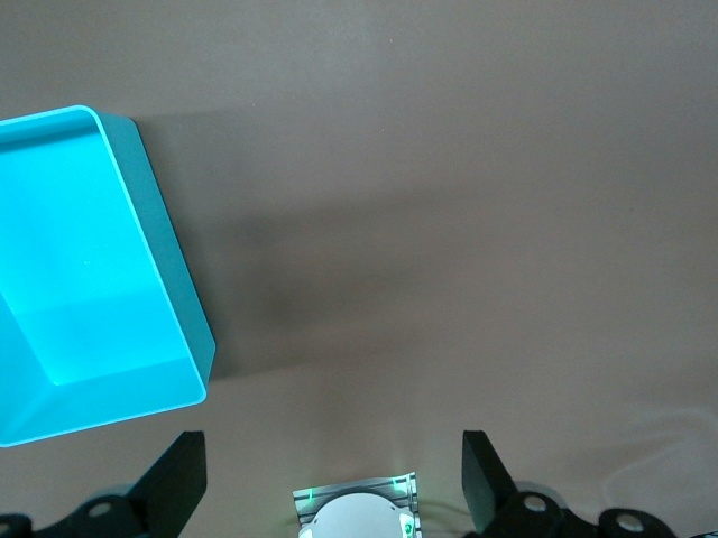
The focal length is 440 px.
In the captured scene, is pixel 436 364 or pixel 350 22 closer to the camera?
pixel 350 22

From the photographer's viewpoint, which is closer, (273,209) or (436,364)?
(273,209)

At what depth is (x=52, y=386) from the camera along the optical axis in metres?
0.564

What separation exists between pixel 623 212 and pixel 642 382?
0.959ft

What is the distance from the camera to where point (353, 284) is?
0.566 m

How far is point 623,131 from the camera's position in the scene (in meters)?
0.531

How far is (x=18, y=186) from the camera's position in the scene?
47.9cm

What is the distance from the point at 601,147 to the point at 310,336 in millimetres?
444

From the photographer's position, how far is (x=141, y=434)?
616 mm

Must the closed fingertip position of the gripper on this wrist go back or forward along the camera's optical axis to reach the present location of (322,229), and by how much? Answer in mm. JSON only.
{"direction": "forward", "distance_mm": 371}

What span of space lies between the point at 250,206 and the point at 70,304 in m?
0.258

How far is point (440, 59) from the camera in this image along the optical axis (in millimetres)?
480

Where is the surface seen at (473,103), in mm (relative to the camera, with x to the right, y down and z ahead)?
(129, -197, 501)

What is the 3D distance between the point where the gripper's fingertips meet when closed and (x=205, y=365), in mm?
391

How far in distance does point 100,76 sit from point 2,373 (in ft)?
1.164

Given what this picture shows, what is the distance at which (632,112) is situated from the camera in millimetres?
524

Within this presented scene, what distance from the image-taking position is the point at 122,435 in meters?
0.613

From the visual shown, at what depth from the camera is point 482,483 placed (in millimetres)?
122

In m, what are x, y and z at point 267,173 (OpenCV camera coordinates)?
(-0.110, -0.117, 0.505)

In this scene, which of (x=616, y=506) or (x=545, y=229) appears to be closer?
(x=545, y=229)

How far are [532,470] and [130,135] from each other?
2.485ft

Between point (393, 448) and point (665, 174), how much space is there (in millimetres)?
542

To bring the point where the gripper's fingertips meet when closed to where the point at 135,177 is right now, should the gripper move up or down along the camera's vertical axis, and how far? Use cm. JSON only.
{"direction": "up", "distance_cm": 15.8}

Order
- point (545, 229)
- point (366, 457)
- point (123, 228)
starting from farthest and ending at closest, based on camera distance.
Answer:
point (366, 457), point (545, 229), point (123, 228)

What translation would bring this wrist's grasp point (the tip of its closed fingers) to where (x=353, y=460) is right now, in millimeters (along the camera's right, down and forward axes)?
(-3, 228, 510)

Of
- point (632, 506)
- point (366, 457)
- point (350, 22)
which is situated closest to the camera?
point (350, 22)

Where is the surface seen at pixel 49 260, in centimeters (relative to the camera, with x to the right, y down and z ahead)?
(-37.1, -1.6, 51.2)
